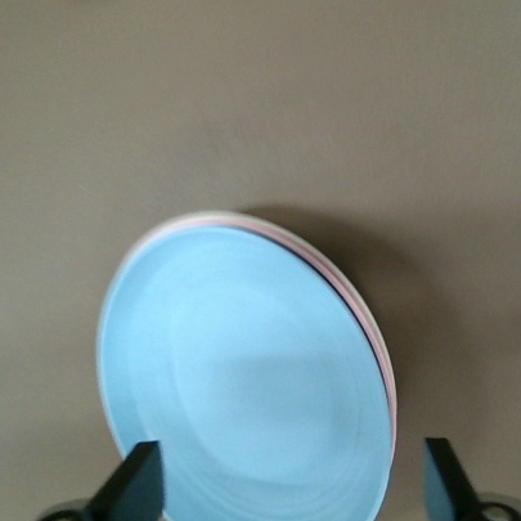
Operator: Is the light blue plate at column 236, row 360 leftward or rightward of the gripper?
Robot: Left
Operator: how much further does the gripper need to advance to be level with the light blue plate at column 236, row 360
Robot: 12.0 cm
